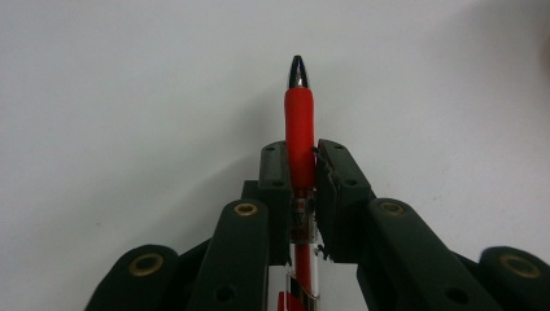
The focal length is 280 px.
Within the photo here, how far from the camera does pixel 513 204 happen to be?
13.1 cm

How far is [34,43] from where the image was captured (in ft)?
0.561

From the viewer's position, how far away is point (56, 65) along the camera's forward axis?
0.542 feet

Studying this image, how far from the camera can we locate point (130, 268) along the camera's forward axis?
5.7cm

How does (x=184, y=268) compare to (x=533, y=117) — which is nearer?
(x=184, y=268)

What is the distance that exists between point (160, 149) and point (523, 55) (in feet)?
0.678

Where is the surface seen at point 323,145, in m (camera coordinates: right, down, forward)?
(0.017, -0.003, 0.097)

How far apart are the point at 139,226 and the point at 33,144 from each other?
0.077 m

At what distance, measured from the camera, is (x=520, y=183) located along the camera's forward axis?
134 millimetres

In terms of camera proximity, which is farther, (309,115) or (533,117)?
(533,117)

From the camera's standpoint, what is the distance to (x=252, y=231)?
62 millimetres

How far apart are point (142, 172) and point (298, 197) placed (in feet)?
0.292

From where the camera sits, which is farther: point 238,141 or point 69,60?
point 69,60

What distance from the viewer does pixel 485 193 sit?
0.436 feet

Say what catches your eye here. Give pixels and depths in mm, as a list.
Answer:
- red pen (298,122): 99 mm

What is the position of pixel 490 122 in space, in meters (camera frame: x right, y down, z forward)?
(0.112, -0.017, 0.145)

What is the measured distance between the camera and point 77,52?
16.8 centimetres

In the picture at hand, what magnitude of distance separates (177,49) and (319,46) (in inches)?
3.30
